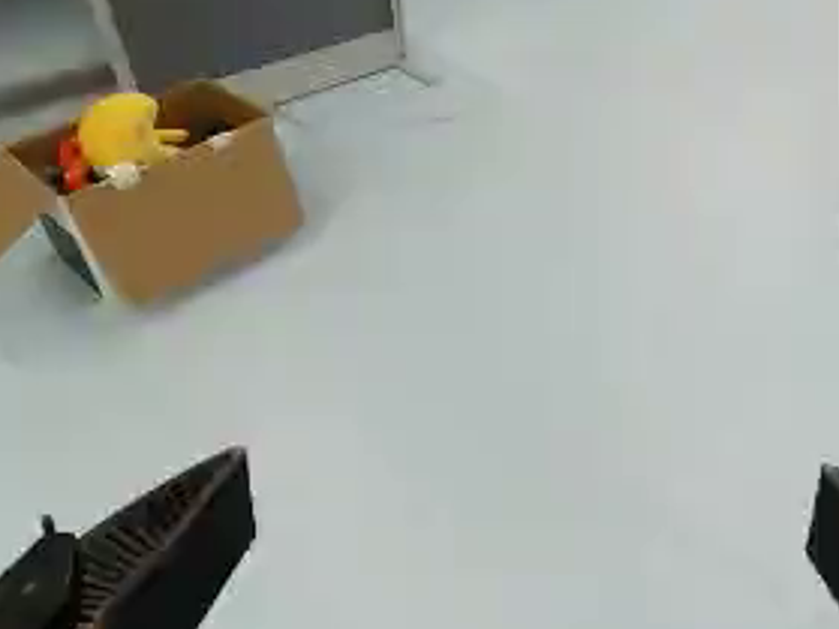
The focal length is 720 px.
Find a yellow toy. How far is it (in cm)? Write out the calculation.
Pixel: (118, 133)
Edge pixels: (93, 169), (157, 105)
Size in the image = √((157 - 93)² + (169 - 105)²) = 91 px
Physical size ≈ 18.0 cm
Depth = focal length · physical size / size in the image = 720 · 18.0 / 91 = 142.4 cm
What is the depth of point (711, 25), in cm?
308.5
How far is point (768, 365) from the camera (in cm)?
151.1
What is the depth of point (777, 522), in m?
1.23
